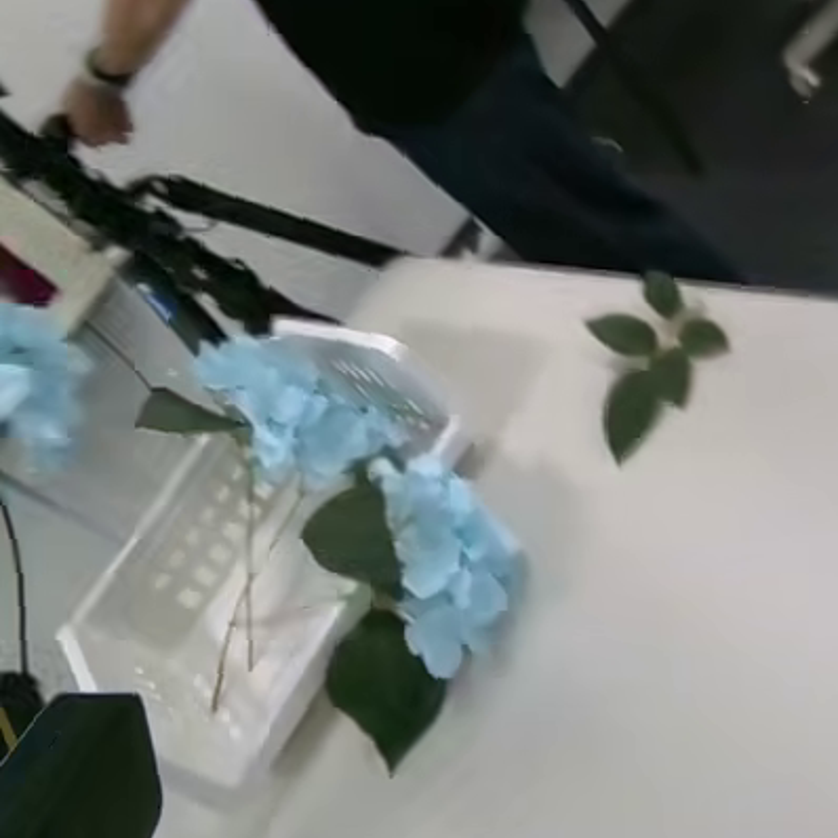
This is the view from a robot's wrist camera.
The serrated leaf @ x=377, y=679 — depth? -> Looks like 57.1 cm.
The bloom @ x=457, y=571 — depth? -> Looks like 54.7 cm.
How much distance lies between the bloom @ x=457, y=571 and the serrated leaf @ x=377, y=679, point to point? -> approx 10.4 cm
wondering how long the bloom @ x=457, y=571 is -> Looks like 13.6 cm.
